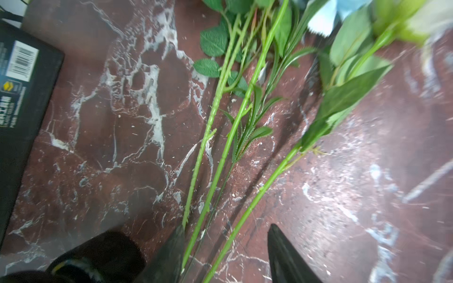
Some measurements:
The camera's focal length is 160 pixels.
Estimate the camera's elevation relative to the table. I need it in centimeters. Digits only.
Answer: 17.8
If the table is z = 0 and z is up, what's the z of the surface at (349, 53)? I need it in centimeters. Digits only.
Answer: 1.7
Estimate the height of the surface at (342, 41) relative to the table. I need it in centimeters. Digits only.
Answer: 1.9
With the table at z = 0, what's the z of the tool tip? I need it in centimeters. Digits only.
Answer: 8.3
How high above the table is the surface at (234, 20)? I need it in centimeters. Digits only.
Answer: 1.8
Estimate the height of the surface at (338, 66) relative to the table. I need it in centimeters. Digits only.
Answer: 2.1
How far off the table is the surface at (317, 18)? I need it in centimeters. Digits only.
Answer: 2.6
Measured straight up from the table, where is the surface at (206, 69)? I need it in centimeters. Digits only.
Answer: 2.1
